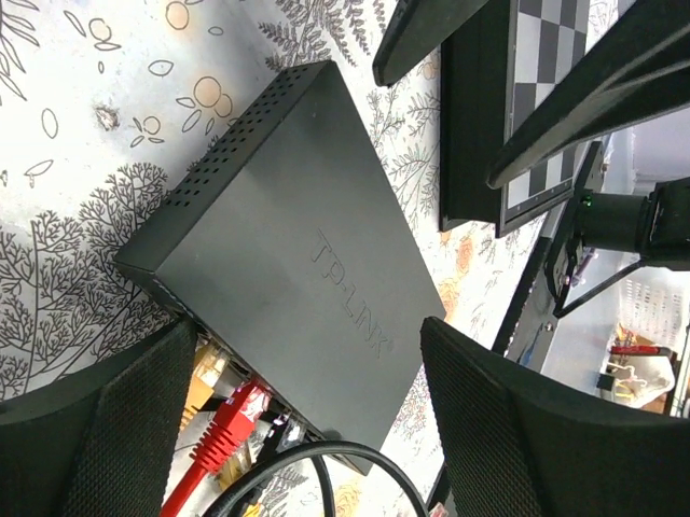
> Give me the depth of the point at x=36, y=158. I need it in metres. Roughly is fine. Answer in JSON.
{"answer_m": 0.12}
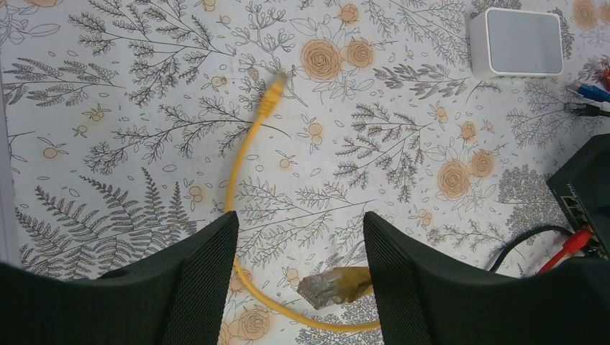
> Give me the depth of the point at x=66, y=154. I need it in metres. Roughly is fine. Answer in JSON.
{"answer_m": 0.23}
